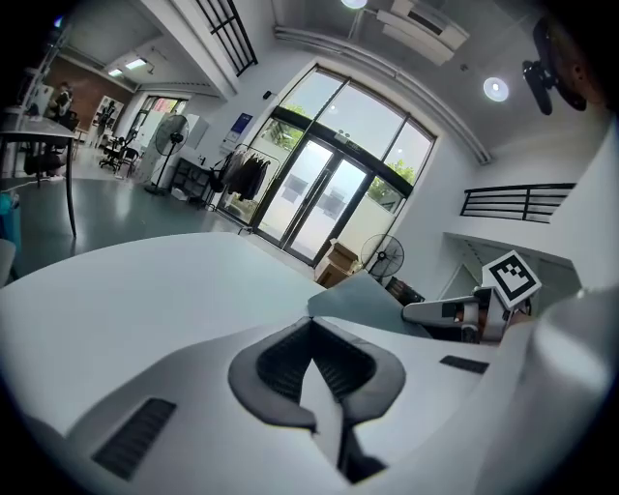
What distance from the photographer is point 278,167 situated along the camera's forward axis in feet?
8.600

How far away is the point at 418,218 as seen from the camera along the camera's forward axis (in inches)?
103.15

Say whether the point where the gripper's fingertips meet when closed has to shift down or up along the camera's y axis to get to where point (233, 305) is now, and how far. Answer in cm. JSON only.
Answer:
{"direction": "down", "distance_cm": 3.7}

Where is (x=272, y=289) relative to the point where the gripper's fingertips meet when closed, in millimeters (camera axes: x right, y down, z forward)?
(-90, 38, 195)

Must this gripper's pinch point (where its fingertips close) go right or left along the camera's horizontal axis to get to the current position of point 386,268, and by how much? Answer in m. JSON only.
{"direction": "right", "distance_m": 1.530}

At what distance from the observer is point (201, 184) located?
237.5 centimetres

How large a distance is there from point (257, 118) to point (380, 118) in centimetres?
265.2

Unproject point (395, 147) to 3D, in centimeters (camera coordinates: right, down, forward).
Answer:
(187.8, -221.6, 260.0)

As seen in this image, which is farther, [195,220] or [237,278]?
[195,220]

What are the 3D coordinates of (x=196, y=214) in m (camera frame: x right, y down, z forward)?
(-1.994, -0.586, 2.170)

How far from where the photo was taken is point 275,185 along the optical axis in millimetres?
2803

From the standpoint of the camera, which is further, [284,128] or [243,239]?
[284,128]

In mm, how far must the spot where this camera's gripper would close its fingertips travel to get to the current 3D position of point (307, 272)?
2639

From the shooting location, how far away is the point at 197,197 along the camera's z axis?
95.64 inches

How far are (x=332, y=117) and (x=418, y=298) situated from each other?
400.1cm

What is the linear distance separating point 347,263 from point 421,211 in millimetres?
1949

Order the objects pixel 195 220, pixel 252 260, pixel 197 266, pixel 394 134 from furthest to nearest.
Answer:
pixel 394 134, pixel 195 220, pixel 252 260, pixel 197 266

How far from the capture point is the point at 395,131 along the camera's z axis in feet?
8.258

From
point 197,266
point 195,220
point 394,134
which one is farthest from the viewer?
point 394,134

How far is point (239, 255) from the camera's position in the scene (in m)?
0.349

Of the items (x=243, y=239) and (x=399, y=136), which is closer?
(x=243, y=239)

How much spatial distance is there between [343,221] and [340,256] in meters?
0.788

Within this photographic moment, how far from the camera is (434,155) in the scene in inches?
93.46

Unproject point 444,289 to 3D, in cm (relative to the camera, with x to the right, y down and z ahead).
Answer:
(345.3, 109.0, 290.7)

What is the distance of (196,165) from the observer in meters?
2.189

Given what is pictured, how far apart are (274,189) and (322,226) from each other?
1.260 meters

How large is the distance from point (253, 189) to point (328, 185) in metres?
1.448
